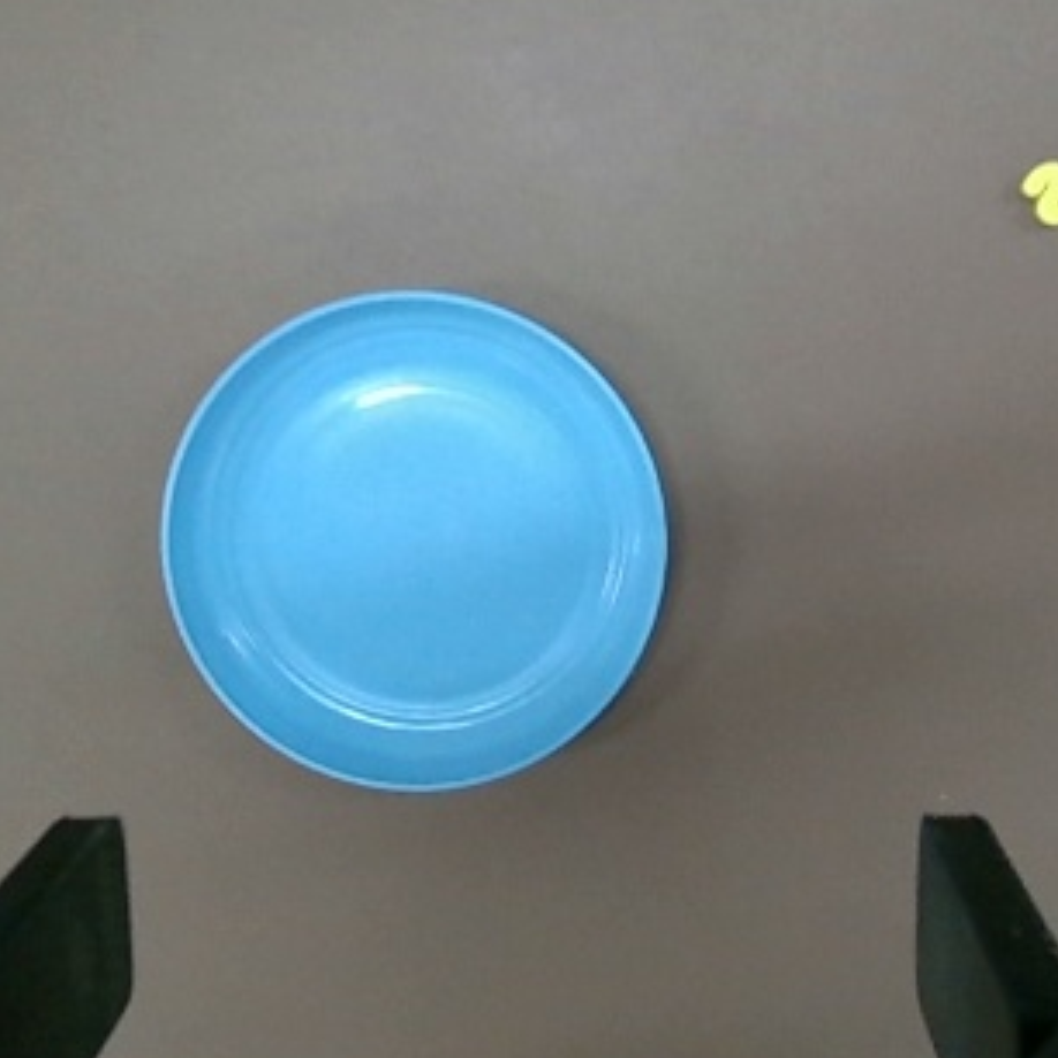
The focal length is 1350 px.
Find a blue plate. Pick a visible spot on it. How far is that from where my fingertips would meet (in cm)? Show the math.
Where the fingertips would meet: at (528, 843), depth ≈ 16.4 cm
Blue plate: at (413, 503), depth ≈ 53.9 cm
Forward = object depth − fingertip depth = 53.9 − 16.4 = 37.5 cm
Right of the fingertips ≈ -7.0 cm
Down from the fingertips ≈ 0.5 cm
Straight-line distance = √(forward² + right² + down²) = √(37.5² + (-7.0)² + 0.5²) = 38.2 cm
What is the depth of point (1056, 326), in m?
0.542
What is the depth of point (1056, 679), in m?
0.549
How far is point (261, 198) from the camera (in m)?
0.542
